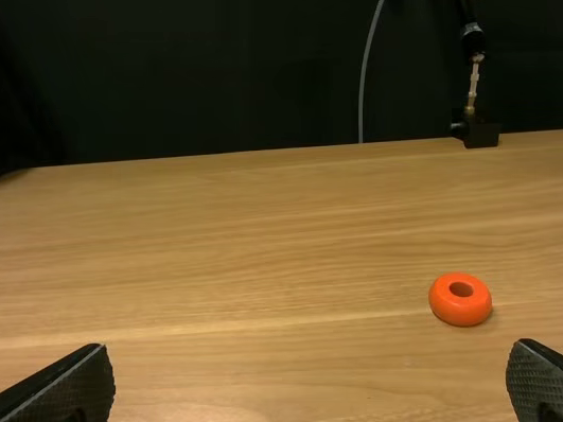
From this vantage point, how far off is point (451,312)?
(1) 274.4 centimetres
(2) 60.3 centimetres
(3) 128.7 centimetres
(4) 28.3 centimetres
4
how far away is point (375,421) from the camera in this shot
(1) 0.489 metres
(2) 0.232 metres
2
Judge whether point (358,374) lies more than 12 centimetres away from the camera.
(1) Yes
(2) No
1
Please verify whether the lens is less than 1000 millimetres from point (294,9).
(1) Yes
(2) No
1
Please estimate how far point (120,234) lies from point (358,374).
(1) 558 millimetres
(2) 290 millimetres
2
